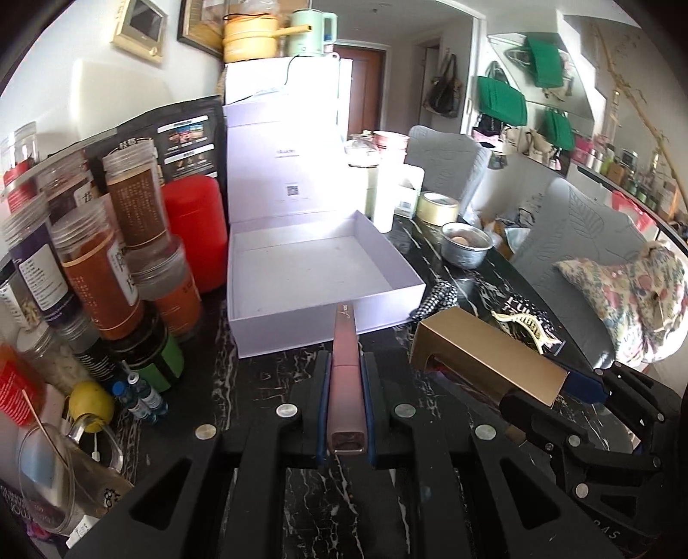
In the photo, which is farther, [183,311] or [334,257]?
[334,257]

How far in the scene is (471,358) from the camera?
5.17 inches

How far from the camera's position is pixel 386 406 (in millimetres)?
82

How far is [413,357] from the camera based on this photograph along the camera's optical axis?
173mm

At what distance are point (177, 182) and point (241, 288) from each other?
17.7cm

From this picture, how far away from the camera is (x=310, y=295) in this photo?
13.86 inches

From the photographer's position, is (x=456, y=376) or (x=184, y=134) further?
(x=184, y=134)

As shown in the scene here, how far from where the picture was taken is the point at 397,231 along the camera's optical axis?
51.8cm

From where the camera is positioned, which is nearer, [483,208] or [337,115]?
[337,115]

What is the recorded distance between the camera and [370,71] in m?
2.780

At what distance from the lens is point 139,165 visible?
170 millimetres

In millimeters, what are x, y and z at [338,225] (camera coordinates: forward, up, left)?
(457, 116, 7)

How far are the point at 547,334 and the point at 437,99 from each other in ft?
7.401

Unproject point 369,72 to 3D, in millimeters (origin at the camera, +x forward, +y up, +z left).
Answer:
(2784, 3118, -382)

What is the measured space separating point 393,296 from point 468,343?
0.151m

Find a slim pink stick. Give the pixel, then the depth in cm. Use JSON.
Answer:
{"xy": [345, 366], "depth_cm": 11.0}

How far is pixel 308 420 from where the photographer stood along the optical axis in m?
0.078

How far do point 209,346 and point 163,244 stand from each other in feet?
0.422

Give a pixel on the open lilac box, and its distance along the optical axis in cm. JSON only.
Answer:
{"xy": [318, 275], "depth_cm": 38.4}
